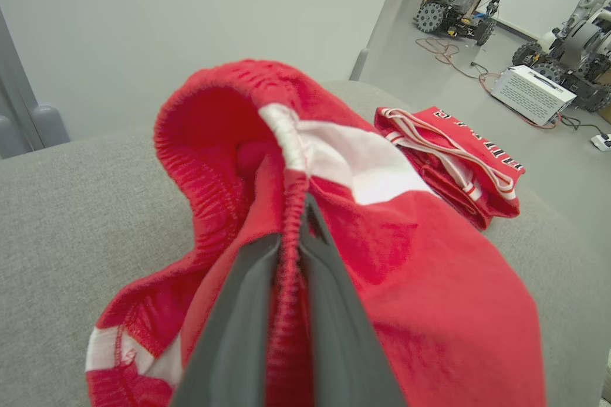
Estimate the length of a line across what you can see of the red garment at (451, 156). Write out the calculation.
Physical size ≈ 17.5 cm
Edge pixels: (393, 108), (519, 212)
Apparent size = sqrt((519 - 393)^2 + (212 - 108)^2) = 163 px
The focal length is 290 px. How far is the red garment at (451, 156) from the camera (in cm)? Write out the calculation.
Depth = focal length * physical size / apparent size = 290 * 17.5 / 163 = 31.1 cm
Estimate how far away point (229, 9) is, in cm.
57.7
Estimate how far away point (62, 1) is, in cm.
40.4
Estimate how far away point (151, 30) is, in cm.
51.2
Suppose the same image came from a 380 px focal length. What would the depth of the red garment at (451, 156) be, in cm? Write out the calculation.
Depth = focal length * physical size / apparent size = 380 * 17.5 / 163 = 40.8 cm
